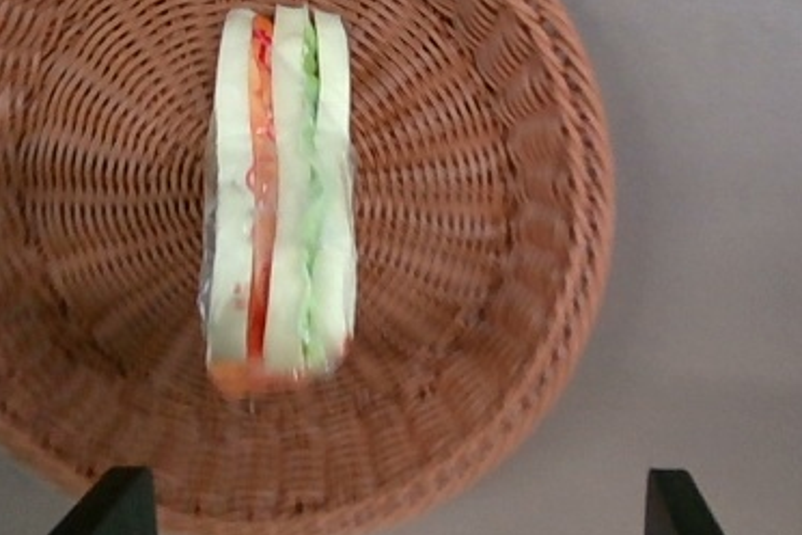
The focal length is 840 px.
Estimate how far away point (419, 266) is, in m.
0.38
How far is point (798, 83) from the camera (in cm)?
37.3
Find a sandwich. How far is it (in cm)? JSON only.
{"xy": [285, 199], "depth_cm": 29.7}
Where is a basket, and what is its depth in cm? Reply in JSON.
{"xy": [33, 117], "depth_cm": 36.6}
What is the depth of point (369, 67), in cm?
35.6
